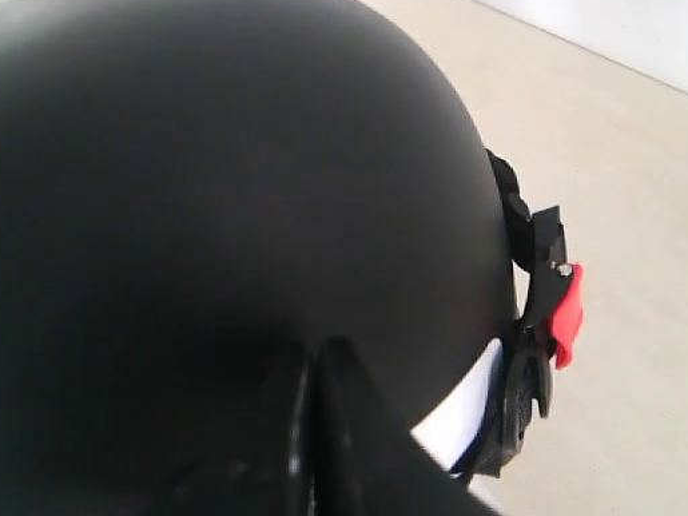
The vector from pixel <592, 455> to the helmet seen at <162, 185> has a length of 38.7 cm.
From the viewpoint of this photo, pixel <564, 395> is 45.9 cm away.
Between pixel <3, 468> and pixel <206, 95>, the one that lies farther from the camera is pixel <206, 95>.
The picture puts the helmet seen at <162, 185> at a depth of 11.8 cm.
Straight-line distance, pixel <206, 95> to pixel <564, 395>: 39.5 cm.
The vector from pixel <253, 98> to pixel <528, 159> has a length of 52.3 cm.
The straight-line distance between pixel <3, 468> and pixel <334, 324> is 5.8 cm.
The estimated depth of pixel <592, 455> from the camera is 42.9 cm.
